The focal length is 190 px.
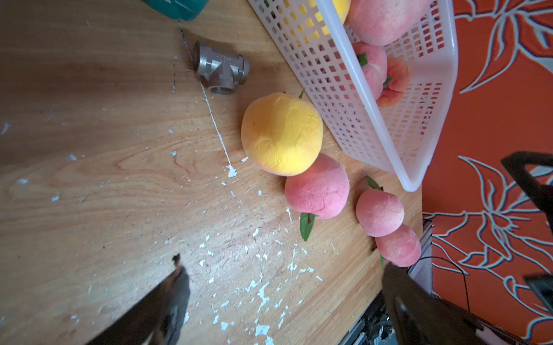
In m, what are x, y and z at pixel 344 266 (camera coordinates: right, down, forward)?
(0.116, 0.168, 0.348)

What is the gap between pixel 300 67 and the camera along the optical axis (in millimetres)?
222

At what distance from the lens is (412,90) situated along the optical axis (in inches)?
13.47

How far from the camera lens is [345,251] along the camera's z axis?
34.8 centimetres

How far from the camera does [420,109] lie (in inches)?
12.35

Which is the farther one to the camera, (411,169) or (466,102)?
(466,102)

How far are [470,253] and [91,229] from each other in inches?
33.80

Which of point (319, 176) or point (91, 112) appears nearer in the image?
point (91, 112)

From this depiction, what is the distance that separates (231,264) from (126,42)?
214 millimetres

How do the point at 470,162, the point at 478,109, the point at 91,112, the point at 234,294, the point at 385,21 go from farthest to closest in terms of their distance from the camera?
1. the point at 470,162
2. the point at 478,109
3. the point at 234,294
4. the point at 385,21
5. the point at 91,112

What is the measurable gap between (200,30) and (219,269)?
0.737 ft

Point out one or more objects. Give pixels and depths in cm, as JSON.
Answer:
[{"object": "tee fitting", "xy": [221, 67], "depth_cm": 17.2}]

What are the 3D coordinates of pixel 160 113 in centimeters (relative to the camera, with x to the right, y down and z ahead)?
(-10.3, -4.3, 16.6)

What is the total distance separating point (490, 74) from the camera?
0.46 metres

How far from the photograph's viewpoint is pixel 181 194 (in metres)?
0.18

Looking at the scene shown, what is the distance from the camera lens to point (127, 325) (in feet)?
0.21

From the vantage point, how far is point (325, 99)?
0.23 metres

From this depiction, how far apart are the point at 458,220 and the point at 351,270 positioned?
0.46 meters
